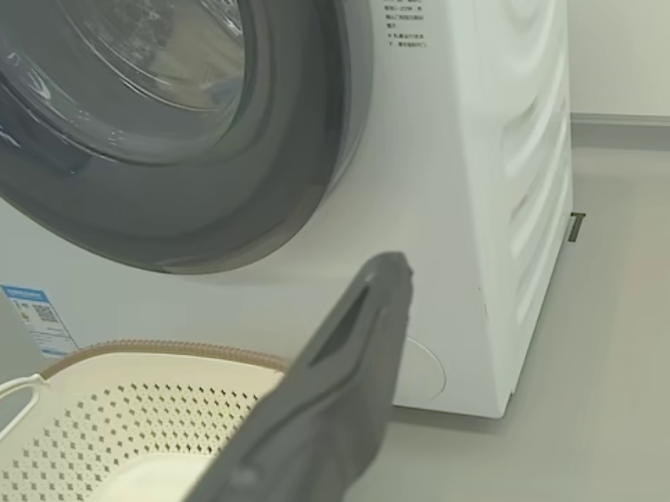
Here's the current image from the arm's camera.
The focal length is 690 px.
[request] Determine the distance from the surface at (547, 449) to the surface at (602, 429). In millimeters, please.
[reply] 64
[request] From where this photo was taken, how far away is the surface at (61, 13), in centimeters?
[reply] 73.9
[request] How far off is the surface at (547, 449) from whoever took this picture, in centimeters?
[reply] 70.4
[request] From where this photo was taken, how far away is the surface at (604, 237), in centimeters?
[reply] 97.5
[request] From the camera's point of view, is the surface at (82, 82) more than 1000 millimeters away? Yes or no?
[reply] No.
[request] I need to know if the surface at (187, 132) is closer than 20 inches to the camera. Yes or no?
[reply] No.
